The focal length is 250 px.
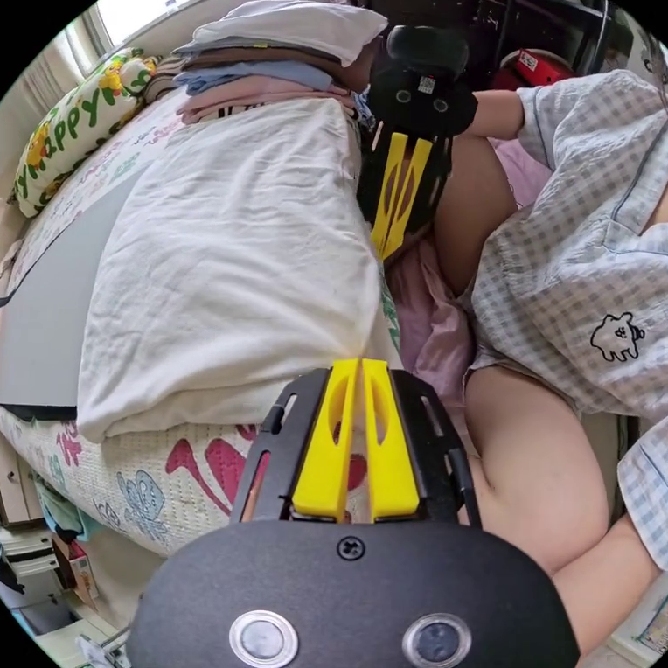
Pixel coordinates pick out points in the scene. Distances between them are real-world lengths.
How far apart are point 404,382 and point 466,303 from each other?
0.441 metres

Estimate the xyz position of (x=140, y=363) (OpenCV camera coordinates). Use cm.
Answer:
(-16.6, 2.1, 17.3)

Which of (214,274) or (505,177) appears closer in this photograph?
(214,274)

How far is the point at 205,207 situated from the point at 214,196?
0.78 inches

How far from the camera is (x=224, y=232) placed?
0.680 ft

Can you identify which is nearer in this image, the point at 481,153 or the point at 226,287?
the point at 226,287

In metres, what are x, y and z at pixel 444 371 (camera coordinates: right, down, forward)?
(0.208, 0.068, 0.428)

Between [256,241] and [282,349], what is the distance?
0.329 ft

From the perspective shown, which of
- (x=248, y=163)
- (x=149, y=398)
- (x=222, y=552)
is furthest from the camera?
(x=248, y=163)

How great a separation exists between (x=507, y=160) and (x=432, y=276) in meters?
0.359

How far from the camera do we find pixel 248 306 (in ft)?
0.605

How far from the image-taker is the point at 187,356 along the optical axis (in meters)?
0.175

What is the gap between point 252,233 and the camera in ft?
0.683

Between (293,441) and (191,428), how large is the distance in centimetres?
16.8

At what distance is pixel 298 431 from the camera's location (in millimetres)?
81

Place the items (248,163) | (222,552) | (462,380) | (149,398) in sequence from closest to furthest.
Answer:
(222,552), (149,398), (248,163), (462,380)

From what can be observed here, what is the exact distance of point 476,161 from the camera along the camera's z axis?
294 mm

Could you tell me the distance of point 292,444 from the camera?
0.076 metres

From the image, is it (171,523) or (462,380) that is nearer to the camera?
(171,523)

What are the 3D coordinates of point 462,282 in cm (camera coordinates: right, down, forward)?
(26.4, -11.1, 46.3)

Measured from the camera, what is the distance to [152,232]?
209 millimetres

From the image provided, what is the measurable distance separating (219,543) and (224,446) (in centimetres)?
15.2

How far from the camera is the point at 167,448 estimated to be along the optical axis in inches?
7.45
